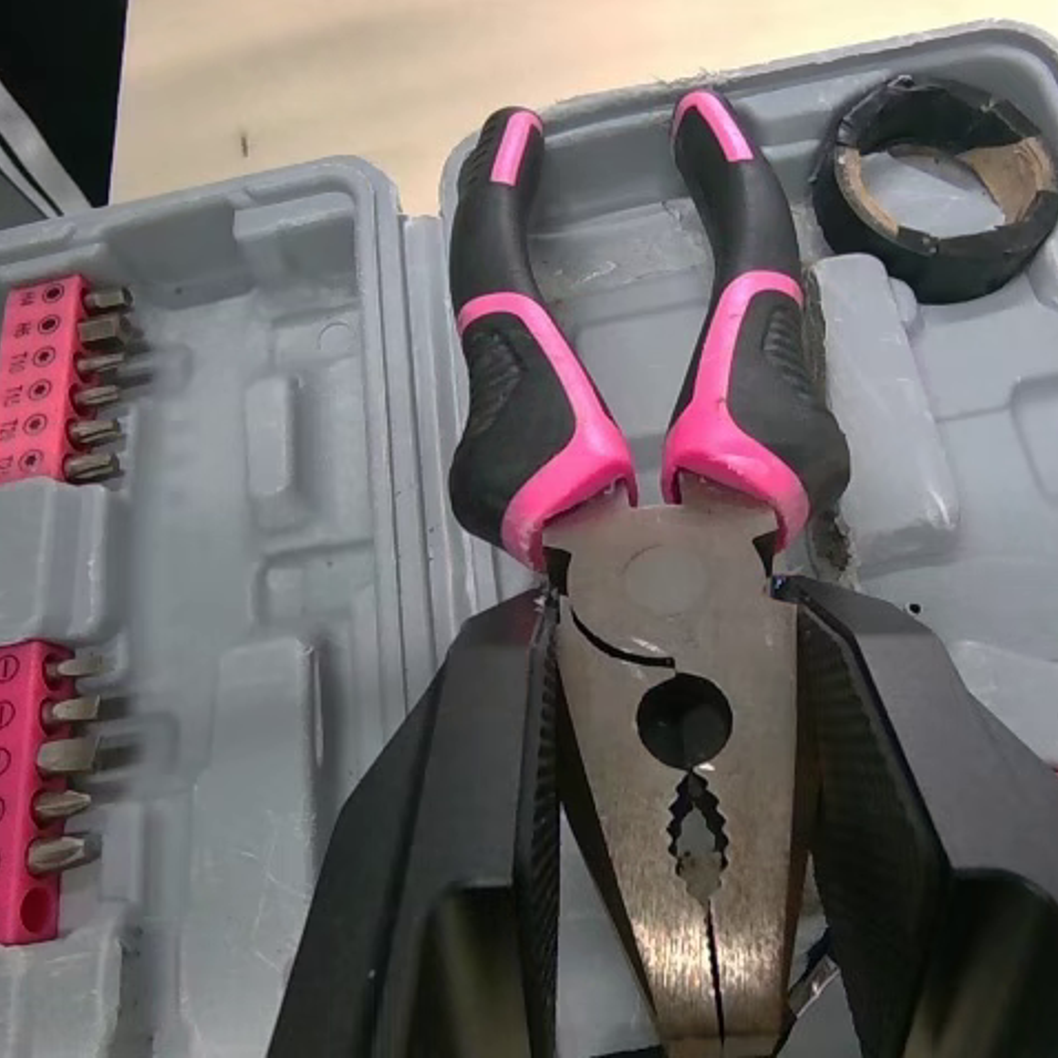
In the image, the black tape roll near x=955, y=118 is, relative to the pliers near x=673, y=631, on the right.
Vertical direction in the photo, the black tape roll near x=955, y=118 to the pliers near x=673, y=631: down.
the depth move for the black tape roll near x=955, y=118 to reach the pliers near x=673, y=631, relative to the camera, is closer
